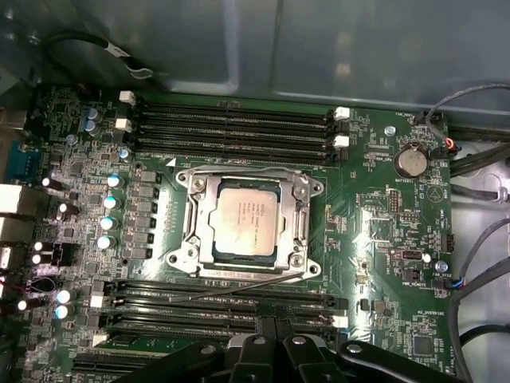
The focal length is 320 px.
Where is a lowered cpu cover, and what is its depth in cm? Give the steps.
Position in the image: (199, 223)
Edges: (241, 279), (247, 168)
Size in the image = √((247 − 241)² + (279 − 168)²) = 111 px
Actual size ≈ 7.5 cm
Distance from the camera = focal length × actual size / size in the image = 320 × 7.5 / 111 = 21.6 cm
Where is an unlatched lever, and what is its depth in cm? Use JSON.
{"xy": [239, 289], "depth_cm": 20.6}
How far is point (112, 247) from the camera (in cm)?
21.1
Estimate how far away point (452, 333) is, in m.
0.200
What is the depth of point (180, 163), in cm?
22.2
